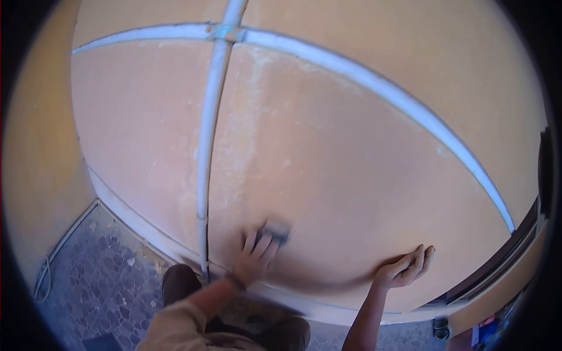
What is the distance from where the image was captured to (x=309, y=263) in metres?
0.328

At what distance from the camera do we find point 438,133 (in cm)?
15.0

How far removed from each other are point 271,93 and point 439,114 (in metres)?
0.204

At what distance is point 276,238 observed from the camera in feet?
0.965

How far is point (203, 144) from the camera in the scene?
0.237 metres

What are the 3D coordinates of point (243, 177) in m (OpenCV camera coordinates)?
(-0.050, 0.007, 0.262)

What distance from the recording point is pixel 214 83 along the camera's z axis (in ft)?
0.604

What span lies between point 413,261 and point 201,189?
42.2 cm

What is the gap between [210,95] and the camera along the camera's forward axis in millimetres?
193

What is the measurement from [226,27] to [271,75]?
0.079 m

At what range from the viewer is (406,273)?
0.785 ft

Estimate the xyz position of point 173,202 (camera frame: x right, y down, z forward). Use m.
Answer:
(-0.241, 0.069, 0.365)

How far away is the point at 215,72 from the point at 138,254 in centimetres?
91.0

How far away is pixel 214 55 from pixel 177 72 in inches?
2.94

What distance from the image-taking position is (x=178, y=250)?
55.9cm

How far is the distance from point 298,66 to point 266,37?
0.175 ft

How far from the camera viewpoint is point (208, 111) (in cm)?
20.8

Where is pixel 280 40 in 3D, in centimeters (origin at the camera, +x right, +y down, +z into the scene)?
(0.3, -14.5, 15.8)
